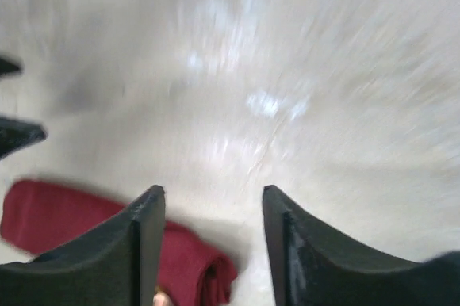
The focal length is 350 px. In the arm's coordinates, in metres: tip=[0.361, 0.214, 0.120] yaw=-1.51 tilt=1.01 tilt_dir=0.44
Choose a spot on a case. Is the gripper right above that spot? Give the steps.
Case: pixel (61, 215)
Spot straight below the gripper: (295, 179)
Error right in the image ≈ -0.220 m
Error up in the image ≈ -0.038 m
Image right, in the arm's axes = (cos(yaw), sin(yaw)) = (cos(-1.51), sin(-1.51)) = (0.061, -0.998)
Image up, in the arm's axes = (-sin(yaw), cos(yaw)) = (0.998, 0.061)
Move = error right × image right + error up × image up = -0.220 × (0.061, -0.998) + (-0.038) × (0.998, 0.061) = (-0.051, 0.217) m
Goal = tip + move = (0.361, 0.214) + (-0.051, 0.217) = (0.310, 0.431) m
Length of the move = √((-0.051)² + 0.217²) = 0.223 m
Lined up (within 0.02 m)? 0.223 ≥ 0.02, so no
